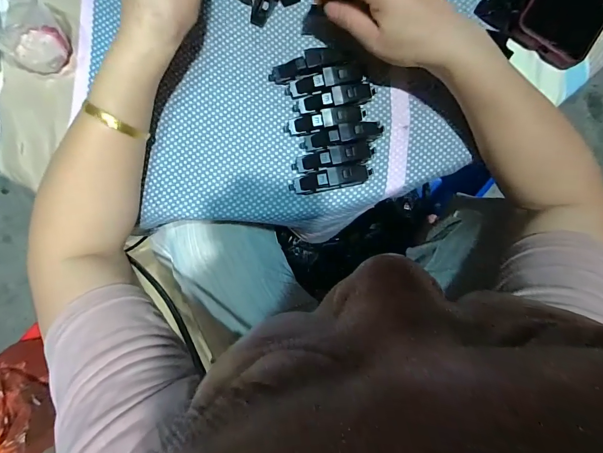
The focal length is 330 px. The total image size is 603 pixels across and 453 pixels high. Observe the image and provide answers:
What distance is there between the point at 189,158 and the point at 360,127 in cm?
17.2

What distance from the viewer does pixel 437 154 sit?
0.330 meters

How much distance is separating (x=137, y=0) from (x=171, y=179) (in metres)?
0.148

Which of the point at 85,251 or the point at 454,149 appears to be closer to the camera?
the point at 85,251

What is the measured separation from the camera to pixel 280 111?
13.05 inches

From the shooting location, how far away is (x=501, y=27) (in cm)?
33.4

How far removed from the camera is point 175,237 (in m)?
0.387

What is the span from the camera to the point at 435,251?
45.9 cm

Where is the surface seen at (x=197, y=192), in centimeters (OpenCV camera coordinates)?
(-10.5, -3.4, 32.6)

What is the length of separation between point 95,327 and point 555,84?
478 millimetres

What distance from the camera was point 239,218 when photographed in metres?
0.329

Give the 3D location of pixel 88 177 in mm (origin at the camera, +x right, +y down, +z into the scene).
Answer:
(-180, -41, 275)

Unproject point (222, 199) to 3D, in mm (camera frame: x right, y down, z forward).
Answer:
(-79, -27, 325)

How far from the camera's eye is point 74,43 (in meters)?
0.330

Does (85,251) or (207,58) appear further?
(207,58)

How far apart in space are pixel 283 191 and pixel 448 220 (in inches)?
11.06

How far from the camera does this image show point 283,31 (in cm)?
33.6

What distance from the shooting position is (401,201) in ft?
3.580

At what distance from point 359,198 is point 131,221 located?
224 millimetres

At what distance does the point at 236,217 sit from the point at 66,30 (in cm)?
25.5

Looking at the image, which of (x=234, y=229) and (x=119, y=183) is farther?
(x=234, y=229)
